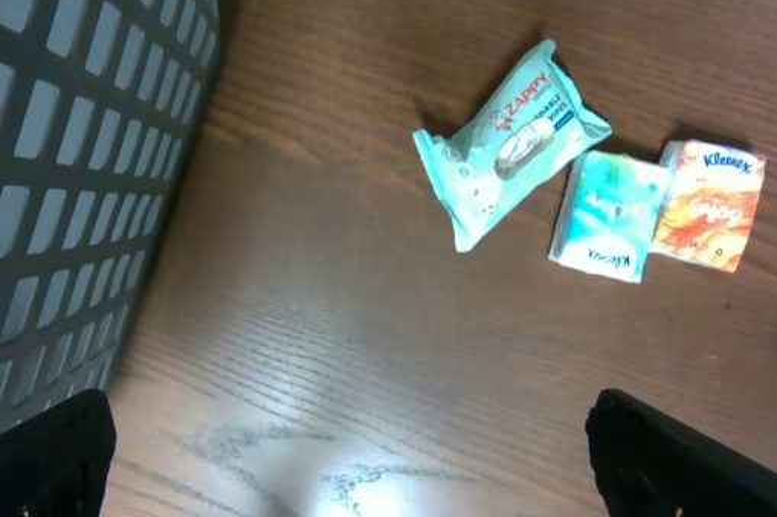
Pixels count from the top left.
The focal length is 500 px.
Prompt: To pick up the orange tissue pack at (709, 203), how wide is it across, in mm? Answer in JSON.
Response: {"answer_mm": 52}

Prompt: Depth estimate for the orange tissue pack at (709, 203), please. [mm] Answer in JSON.
Response: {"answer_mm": 297}

Prompt: How far is the teal wipes pack at (513, 144) located from the teal tissue pack at (609, 214), in mm? Answer in JSON.
Response: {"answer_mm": 75}

